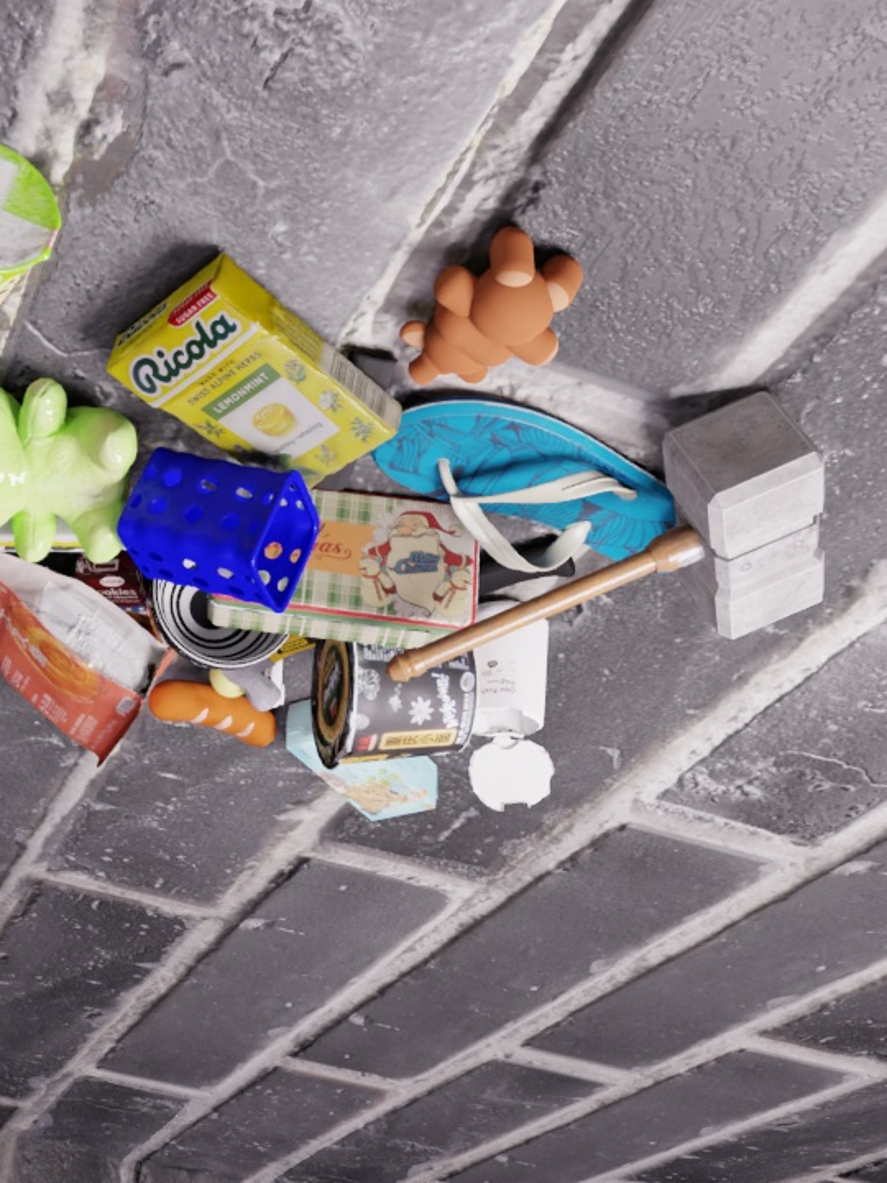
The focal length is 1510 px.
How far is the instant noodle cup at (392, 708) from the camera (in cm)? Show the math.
Endpoints: (309, 700), (476, 700)
True size: about 13.6 cm
Size in the image = 476 - 309 = 167 px
Depth = focal length * true size / size in the image = 1510 * 13.6 / 167 = 123.0 cm
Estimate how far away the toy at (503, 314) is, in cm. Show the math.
Endpoints: (400, 336), (557, 336)
True size: about 10.2 cm
Size in the image = 557 - 400 = 157 px
Depth = focal length * true size / size in the image = 1510 * 10.2 / 157 = 98.1 cm
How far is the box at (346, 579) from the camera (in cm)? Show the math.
Endpoints: (213, 595), (464, 627)
True size: about 19.5 cm
Size in the image = sqrt((464 - 213)^2 + (627 - 595)^2) = 253 px
Depth = focal length * true size / size in the image = 1510 * 19.5 / 253 = 116.4 cm
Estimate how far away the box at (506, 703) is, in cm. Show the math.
Endpoints: (519, 629), (526, 807)
True size: about 15.1 cm
Size in the image = sqrt((526 - 519)^2 + (807 - 629)^2) = 178 px
Depth = focal length * true size / size in the image = 1510 * 15.1 / 178 = 128.1 cm
